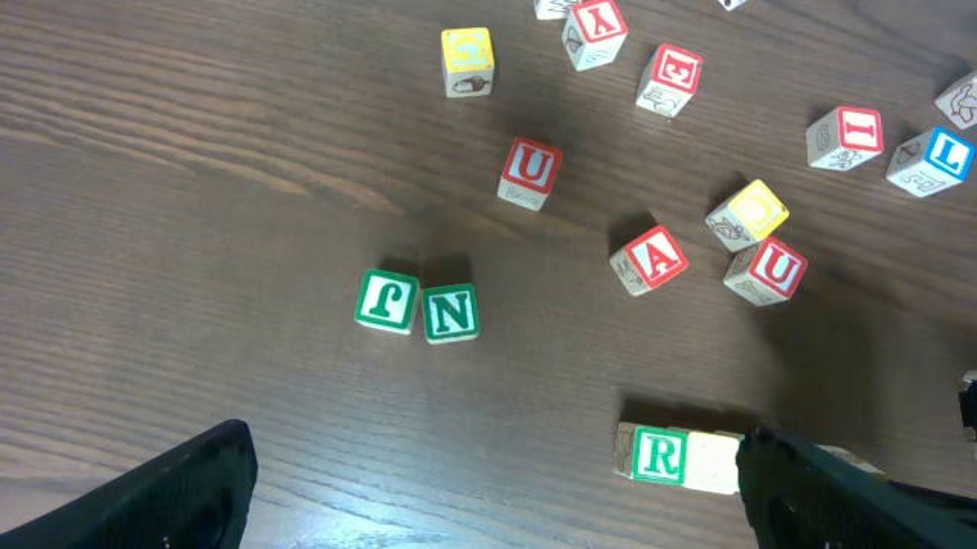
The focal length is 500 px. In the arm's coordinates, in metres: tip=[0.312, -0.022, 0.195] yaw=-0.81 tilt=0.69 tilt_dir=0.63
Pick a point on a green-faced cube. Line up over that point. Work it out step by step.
Green-faced cube: pixel (388, 292)
Going straight down, the gripper lands at: (450, 410)
Offset right in the picture ~ -0.037 m
Offset up in the picture ~ 0.064 m
Picture right, in the arm's axes = (cos(yaw), sin(yaw)) = (cos(-0.81), sin(-0.81)) = (0.689, -0.724)
Picture up, in the arm's axes = (-sin(yaw), cos(yaw)) = (0.724, 0.689)
Move = offset right * picture right + offset up * picture up = -0.037 * (0.689, -0.724) + 0.064 * (0.724, 0.689) = (0.021, 0.071) m
Target = tip + move = (0.312, -0.022) + (0.021, 0.071) = (0.333, 0.049) m
Length of the move = sqrt(0.021**2 + 0.071**2) = 0.074 m
Lined up already (within 0.02 m)? 0.074 >= 0.02, so no
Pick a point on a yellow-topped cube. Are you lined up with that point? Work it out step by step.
Yellow-topped cube: pixel (751, 214)
Going straight down, the gripper lands at: (450, 410)
Offset right in the picture ~ 0.179 m
Offset up in the picture ~ 0.118 m
Picture right, in the arm's axes = (cos(yaw), sin(yaw)) = (cos(-0.81), sin(-0.81)) = (0.689, -0.724)
Picture up, in the arm's axes = (-sin(yaw), cos(yaw)) = (0.724, 0.689)
Move = offset right * picture right + offset up * picture up = 0.179 * (0.689, -0.724) + 0.118 * (0.724, 0.689) = (0.209, -0.048) m
Target = tip + move = (0.312, -0.022) + (0.209, -0.048) = (0.521, -0.070) m
Length of the move = sqrt(0.209**2 + (-0.048)**2) = 0.214 m
Lined up (within 0.02 m)? 0.214 >= 0.02, so no
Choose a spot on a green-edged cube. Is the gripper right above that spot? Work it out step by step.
Green-edged cube: pixel (649, 449)
Going straight down, the gripper lands at: (450, 410)
Offset right in the picture ~ 0.107 m
Offset up in the picture ~ -0.019 m
Picture right, in the arm's axes = (cos(yaw), sin(yaw)) = (cos(-0.81), sin(-0.81)) = (0.689, -0.724)
Picture up, in the arm's axes = (-sin(yaw), cos(yaw)) = (0.724, 0.689)
Move = offset right * picture right + offset up * picture up = 0.107 * (0.689, -0.724) + (-0.019) * (0.724, 0.689) = (0.060, -0.091) m
Target = tip + move = (0.312, -0.022) + (0.060, -0.091) = (0.372, -0.113) m
Length of the move = sqrt(0.060**2 + (-0.091)**2) = 0.109 m
Lined up (within 0.02 m)? 0.109 >= 0.02, so no
